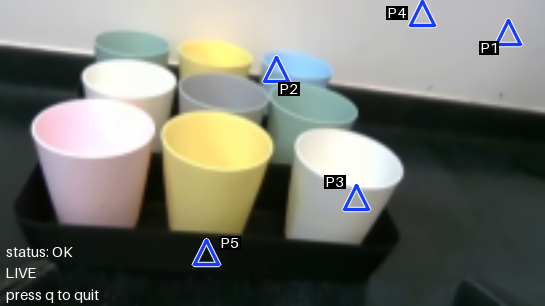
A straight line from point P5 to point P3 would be 10.2 cm long.
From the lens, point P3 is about 25.8 cm away.
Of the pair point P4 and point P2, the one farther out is point P4.
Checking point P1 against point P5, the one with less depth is point P5.
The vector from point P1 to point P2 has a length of 30.1 cm.
